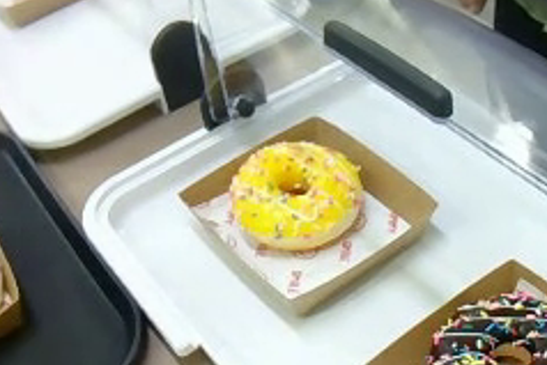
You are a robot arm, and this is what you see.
- Across the image, toward the chocolate donut at (511, 361), which way does the yellow donut at (295, 193) need to go? Left or right?
= right
- Is the yellow donut at (295, 193) down or up from the chocolate donut at (511, 361) as it appears in the image?
= up
- I'm curious, is the yellow donut at (295, 193) wider than 7.2 cm? True or false?
= True.
